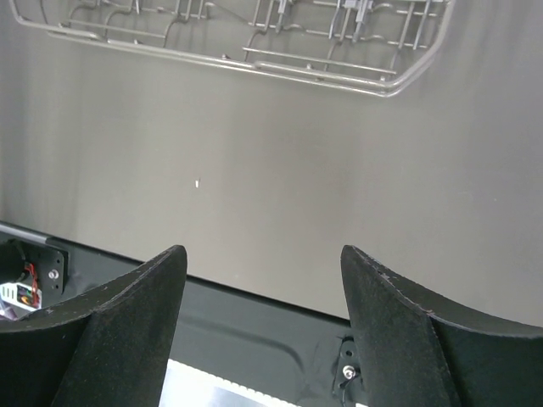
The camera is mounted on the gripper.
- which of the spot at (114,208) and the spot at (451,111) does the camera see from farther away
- From the camera's viewpoint, the farther of the spot at (114,208) and the spot at (451,111) is the spot at (114,208).
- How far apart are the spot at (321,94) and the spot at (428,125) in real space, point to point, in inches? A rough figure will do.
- distance from the spot at (321,94) to the spot at (428,125) is roughly 4 inches
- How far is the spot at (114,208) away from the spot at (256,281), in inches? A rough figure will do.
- The segment joining the spot at (114,208) and the spot at (256,281) has a length of 9 inches.
